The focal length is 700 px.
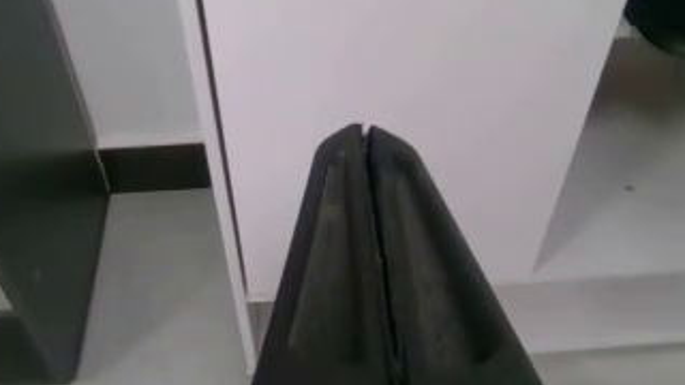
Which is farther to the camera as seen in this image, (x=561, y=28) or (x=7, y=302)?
(x=7, y=302)

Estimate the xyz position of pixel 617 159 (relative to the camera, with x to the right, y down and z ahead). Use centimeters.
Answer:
(29.8, -3.6, 77.4)

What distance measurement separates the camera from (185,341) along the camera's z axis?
0.80 metres

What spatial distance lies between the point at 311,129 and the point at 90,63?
0.40m

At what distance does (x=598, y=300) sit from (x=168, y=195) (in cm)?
55.3

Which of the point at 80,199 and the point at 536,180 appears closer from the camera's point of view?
the point at 536,180

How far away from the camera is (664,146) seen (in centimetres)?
78.6

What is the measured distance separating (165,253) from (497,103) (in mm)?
507

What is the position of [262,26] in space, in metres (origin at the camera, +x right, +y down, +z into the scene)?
(-0.053, -0.104, 0.433)

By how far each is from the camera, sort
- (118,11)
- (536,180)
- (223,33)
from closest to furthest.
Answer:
(223,33) → (536,180) → (118,11)

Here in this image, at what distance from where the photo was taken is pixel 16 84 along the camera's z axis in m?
0.63

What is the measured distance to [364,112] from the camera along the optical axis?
496 mm

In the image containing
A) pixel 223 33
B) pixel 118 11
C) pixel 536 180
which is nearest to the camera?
pixel 223 33

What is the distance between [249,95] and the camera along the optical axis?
1.551 ft

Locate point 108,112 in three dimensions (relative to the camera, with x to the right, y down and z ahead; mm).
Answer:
(-292, -99, 835)

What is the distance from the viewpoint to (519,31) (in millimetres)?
457

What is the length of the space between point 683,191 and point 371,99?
43.9 centimetres

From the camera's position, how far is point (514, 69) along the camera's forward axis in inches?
18.93

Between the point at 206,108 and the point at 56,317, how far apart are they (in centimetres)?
36.4

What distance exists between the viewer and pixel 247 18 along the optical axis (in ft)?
1.40

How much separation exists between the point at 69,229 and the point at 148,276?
0.410ft

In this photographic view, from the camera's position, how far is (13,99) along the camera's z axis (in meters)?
0.62

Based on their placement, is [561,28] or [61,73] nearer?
[561,28]
